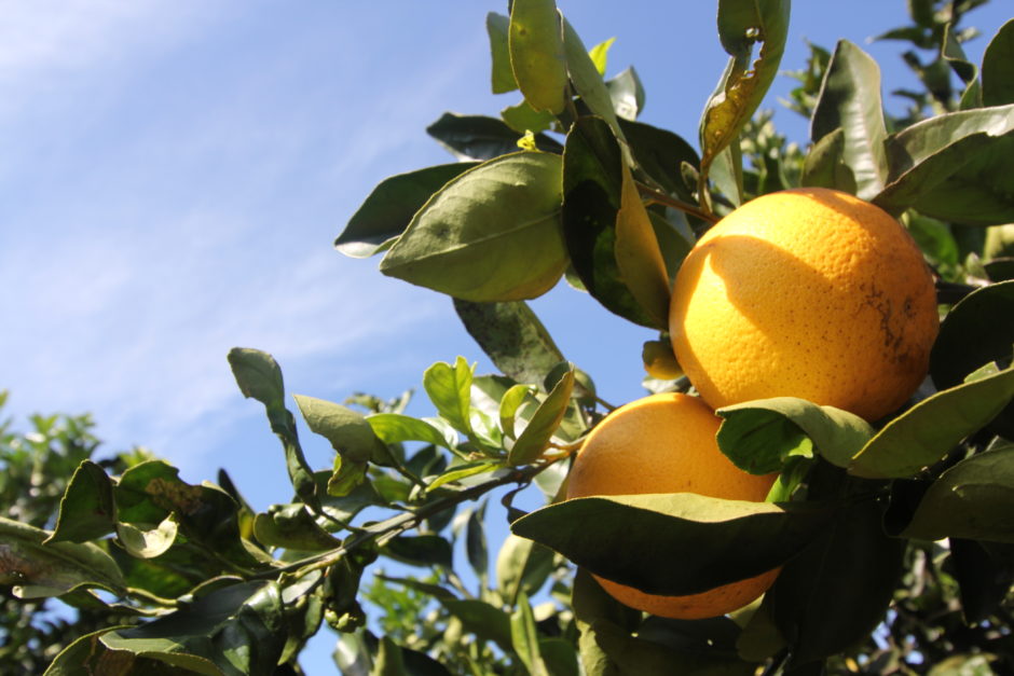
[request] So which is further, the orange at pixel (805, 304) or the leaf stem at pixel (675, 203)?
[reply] the leaf stem
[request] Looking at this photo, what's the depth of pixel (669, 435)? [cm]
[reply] 44.2 cm
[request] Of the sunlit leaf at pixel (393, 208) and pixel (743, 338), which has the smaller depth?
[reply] pixel (743, 338)
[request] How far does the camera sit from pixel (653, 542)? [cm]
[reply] 37.3 cm
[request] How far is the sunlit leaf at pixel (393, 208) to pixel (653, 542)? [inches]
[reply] 6.4 in
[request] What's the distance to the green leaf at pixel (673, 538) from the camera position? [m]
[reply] 0.373 m
